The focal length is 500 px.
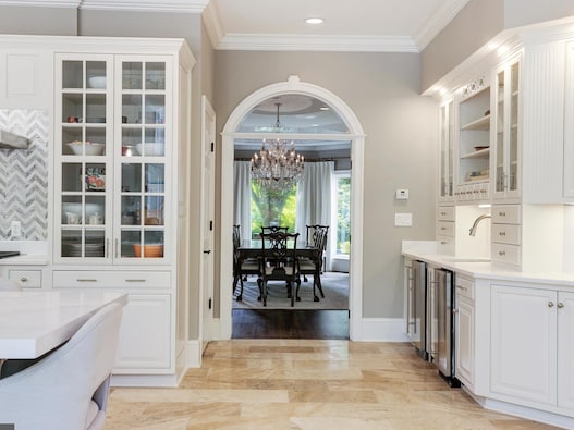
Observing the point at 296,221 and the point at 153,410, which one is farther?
the point at 296,221

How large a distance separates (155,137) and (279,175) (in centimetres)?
490

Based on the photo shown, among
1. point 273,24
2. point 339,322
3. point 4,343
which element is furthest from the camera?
point 339,322

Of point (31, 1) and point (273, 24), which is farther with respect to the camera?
point (273, 24)

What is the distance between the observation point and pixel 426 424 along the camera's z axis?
2.87m

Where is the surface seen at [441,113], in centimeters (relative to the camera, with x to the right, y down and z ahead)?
(143, -94, 460)

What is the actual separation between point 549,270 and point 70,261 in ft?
10.3

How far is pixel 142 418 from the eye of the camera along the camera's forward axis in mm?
2910

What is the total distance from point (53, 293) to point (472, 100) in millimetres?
3433

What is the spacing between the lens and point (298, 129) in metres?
9.19

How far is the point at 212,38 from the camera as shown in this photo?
439 centimetres

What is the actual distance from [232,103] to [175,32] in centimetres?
103

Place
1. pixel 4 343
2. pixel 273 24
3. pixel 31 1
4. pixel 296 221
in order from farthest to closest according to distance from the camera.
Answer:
pixel 296 221, pixel 273 24, pixel 31 1, pixel 4 343

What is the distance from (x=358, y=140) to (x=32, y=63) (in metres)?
2.78

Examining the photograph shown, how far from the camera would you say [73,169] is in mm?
3391

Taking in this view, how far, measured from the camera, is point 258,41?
4625 mm

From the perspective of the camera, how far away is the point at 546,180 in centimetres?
305

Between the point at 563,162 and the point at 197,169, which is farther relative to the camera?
the point at 197,169

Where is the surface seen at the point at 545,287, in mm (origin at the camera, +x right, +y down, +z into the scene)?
(1472, 416, 2835)

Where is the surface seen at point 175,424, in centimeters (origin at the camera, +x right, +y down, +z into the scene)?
(-64, 120, 284)

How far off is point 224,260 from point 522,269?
2572mm

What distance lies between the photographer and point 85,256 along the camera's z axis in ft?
11.1

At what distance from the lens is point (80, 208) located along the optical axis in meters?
3.40
